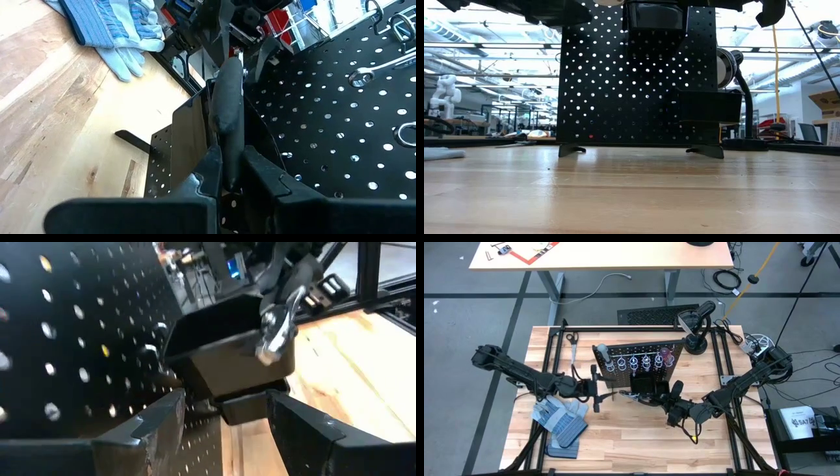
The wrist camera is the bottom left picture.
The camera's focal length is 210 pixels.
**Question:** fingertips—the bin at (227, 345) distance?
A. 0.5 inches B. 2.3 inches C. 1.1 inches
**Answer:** B. 2.3 inches

